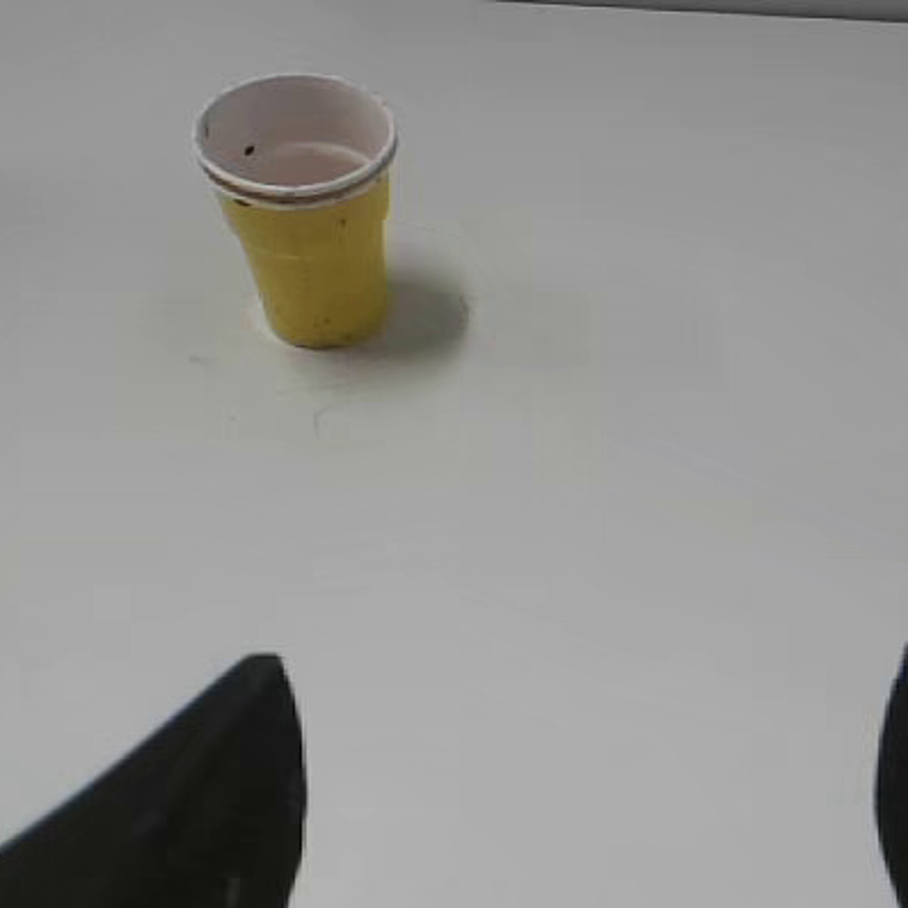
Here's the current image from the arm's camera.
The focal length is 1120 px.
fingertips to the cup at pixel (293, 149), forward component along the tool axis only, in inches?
Approx. 13.9 inches.
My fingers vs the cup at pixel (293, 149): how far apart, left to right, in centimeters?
About 11.0 centimeters left.
